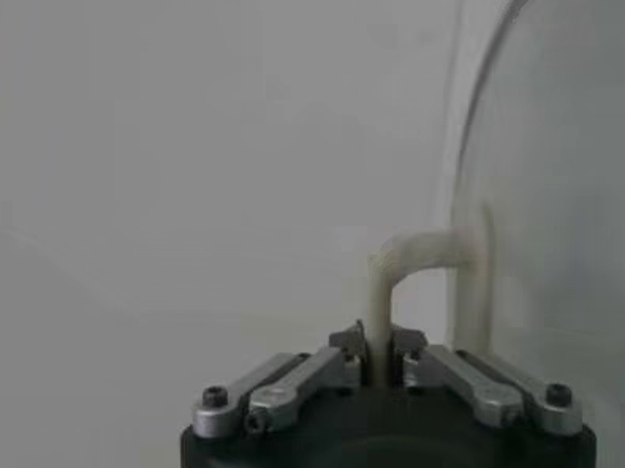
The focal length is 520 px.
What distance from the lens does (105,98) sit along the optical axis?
1.521 feet

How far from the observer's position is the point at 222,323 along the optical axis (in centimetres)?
51.7

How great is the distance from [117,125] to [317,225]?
200 mm

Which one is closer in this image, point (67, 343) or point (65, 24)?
point (65, 24)

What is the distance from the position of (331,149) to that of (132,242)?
205 millimetres

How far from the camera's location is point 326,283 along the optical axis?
51.0 centimetres

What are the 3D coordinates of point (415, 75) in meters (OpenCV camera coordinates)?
(0.094, -0.144, 0.464)

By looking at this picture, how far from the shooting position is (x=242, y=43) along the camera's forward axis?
0.45m

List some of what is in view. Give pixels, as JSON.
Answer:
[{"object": "thin handle", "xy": [428, 250]}]

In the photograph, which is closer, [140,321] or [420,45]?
[420,45]

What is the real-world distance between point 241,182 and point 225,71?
0.10 metres

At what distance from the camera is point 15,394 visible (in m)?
0.53

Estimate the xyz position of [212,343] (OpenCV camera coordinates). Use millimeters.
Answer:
(-97, 107, 522)

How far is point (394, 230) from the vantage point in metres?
0.50

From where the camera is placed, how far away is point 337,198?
1.609 ft

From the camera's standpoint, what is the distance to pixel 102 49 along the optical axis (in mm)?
453

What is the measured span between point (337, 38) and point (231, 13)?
0.309 feet
